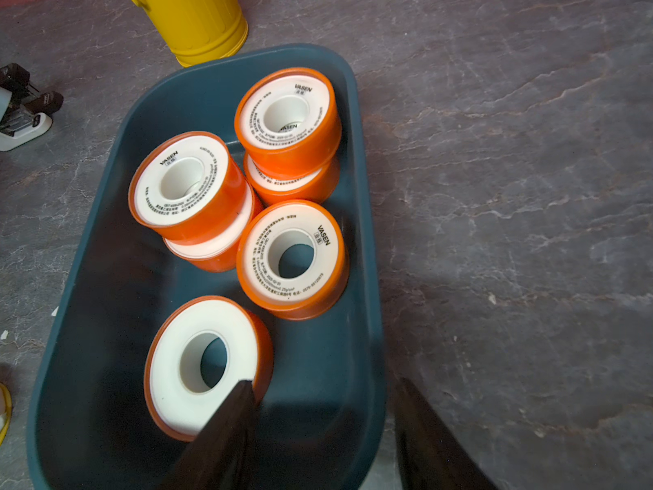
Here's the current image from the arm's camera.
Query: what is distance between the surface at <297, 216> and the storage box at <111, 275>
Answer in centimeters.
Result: Straight line: 11.8 cm.
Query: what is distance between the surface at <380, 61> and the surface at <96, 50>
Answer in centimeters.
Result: Straight line: 38.5 cm.
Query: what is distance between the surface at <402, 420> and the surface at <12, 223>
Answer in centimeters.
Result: Straight line: 39.0 cm.
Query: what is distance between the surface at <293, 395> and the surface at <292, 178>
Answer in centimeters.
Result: Straight line: 12.9 cm.
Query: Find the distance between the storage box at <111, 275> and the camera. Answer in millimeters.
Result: Maybe 164 mm.
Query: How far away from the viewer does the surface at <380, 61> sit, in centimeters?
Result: Roughly 25.9 cm from the viewpoint.
